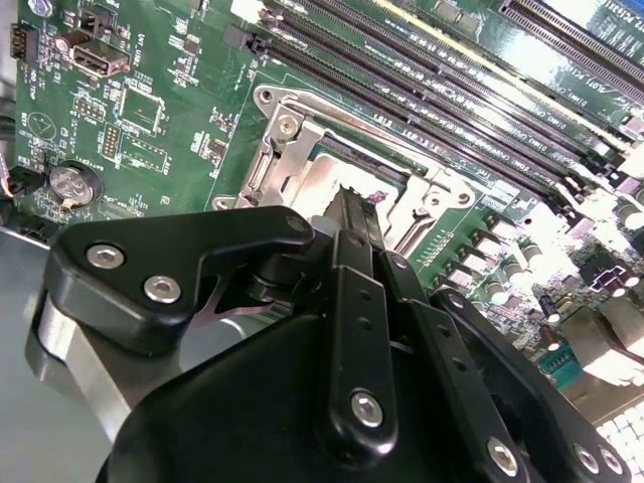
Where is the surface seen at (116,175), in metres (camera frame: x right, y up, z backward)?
(-0.095, 0.030, -0.184)

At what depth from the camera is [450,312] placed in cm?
11.3

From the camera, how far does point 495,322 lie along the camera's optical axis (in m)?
0.213

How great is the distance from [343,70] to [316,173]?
41 mm

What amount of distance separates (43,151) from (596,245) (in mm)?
257

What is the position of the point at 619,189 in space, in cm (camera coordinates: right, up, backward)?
(11.0, 1.8, -14.5)

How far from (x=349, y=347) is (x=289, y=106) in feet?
0.364

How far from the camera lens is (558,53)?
13.8 centimetres

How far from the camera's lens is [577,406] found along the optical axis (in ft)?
0.683

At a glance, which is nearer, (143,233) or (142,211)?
(143,233)

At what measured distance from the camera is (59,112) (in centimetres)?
16.9

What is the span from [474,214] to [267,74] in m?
0.106

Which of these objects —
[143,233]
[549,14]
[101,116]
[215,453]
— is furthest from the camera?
[101,116]

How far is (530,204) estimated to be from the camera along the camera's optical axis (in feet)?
0.567

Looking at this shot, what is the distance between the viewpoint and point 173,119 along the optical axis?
0.545 ft

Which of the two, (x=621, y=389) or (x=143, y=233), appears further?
(x=621, y=389)

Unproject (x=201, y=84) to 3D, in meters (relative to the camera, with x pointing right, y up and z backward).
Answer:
(-0.047, 0.061, -0.157)

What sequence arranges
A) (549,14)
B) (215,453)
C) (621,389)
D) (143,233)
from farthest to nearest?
(621,389) > (549,14) > (143,233) > (215,453)

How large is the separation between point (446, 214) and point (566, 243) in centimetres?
5.8

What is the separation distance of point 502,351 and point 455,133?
3.51 inches

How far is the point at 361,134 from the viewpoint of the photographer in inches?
6.29

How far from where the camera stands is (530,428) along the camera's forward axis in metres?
0.089

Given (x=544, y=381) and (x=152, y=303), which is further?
(x=544, y=381)
